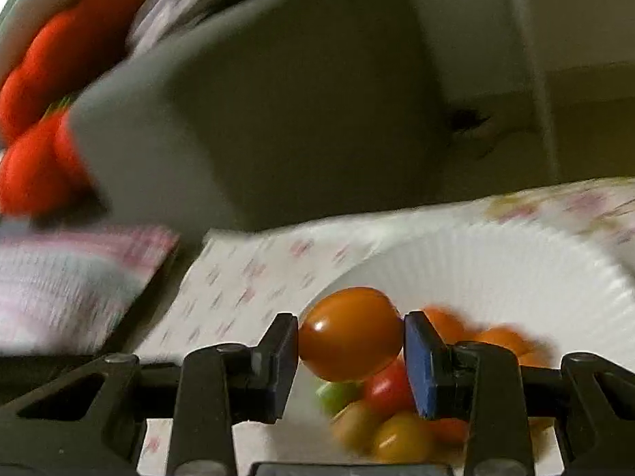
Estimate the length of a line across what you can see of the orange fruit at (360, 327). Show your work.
True size ≈ 2.8 cm
Opposite edges: (306, 364), (393, 307)
Apparent size = √((393 − 306)² + (364 − 307)²) = 104 px
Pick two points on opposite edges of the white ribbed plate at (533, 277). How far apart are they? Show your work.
True size ≈ 6.7 cm
Opposite edges: (486, 326), (511, 224)
Apparent size = √((511 − 486)² + (326 − 224)²) = 105 px
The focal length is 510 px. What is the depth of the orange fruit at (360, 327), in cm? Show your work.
Depth = focal length × true size ÷ apparent size = 510 × 2.8 ÷ 104 = 13.7 cm
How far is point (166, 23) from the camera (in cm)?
61.2
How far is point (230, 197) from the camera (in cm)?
47.4
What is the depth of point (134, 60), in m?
0.494
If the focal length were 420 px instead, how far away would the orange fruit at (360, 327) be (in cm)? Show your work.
Depth = focal length × true size ÷ apparent size = 420 × 2.8 ÷ 104 = 11.3 cm
